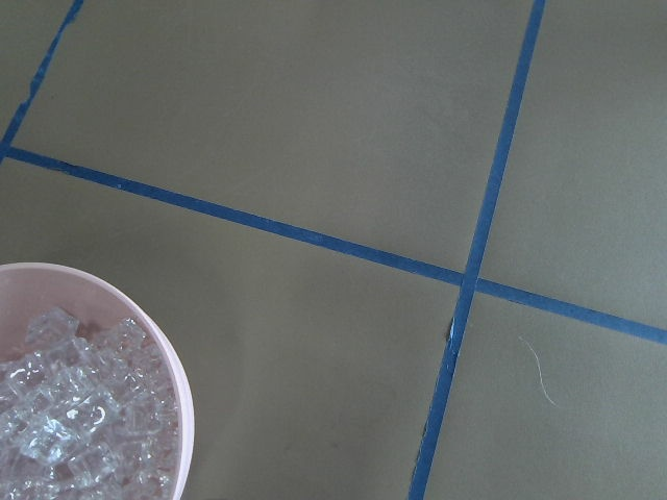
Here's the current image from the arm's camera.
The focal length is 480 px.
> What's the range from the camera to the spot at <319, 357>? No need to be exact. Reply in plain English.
In camera coordinates, the spot at <319, 357> has a depth of 14 inches.
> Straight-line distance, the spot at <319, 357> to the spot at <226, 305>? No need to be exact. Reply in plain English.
Going straight from the spot at <319, 357> to the spot at <226, 305> covers 3 inches.
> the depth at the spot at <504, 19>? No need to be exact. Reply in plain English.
The spot at <504, 19> is at a depth of 16 inches.
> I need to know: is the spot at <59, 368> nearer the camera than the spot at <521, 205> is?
yes
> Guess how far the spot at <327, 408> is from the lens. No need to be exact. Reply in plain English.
Along the camera's viewing axis, the spot at <327, 408> is 13 inches out.
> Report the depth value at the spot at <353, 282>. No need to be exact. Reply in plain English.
The spot at <353, 282> lies at roughly 14 inches from the camera.
